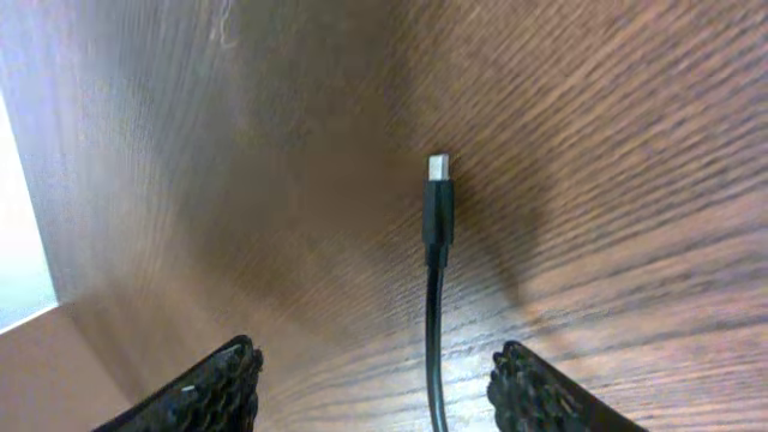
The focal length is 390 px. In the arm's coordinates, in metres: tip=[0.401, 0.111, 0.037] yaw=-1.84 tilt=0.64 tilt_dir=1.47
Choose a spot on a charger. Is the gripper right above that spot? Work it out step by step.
Charger: at (433, 299)
Where the gripper would land: (464, 265)
Offset right in the picture ≈ -0.005 m
Offset up in the picture ≈ -0.011 m
Picture right, in the arm's axes = (cos(yaw), sin(yaw)) = (cos(-1.84), sin(-1.84)) = (-0.266, -0.964)
Picture up, in the arm's axes = (-sin(yaw), cos(yaw)) = (0.964, -0.266)
Move = offset right × picture right + offset up × picture up = -0.005 × (-0.266, -0.964) + (-0.011) × (0.964, -0.266) = (-0.009, 0.008) m
Target = tip + move = (0.401, 0.111) + (-0.009, 0.008) = (0.392, 0.119) m
Length of the move = √((-0.009)² + 0.008²) = 0.012 m
Lined up (within 0.02 m)? 0.012 < 0.02, so yes
